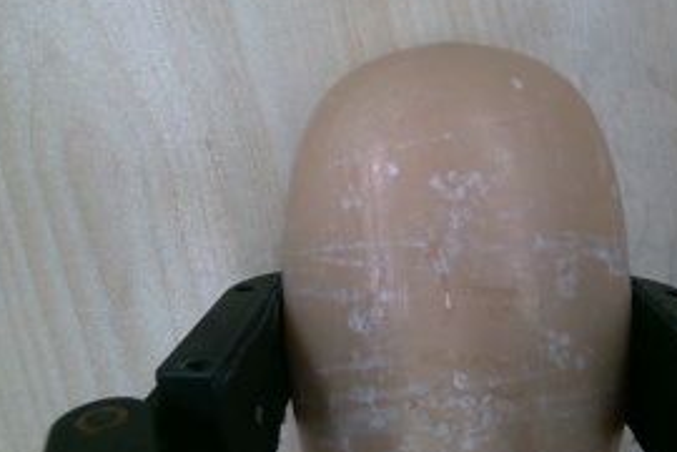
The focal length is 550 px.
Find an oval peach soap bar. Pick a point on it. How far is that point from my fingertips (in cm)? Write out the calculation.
Where the fingertips would meet: at (440, 300), depth ≈ 11.2 cm
Oval peach soap bar: at (460, 295), depth ≈ 6.9 cm
Forward = object depth − fingertip depth = 6.9 − 11.2 = -4.3 cm
Right of the fingertips ≈ -0.1 cm
Down from the fingertips ≈ -0.3 cm
Total distance = √(forward² + right² + down²) = √((-4.3)² + (-0.1)² + (-0.3)²) = 4.3 cm
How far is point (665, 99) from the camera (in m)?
0.106
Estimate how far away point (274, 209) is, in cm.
10.7
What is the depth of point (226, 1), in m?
0.103
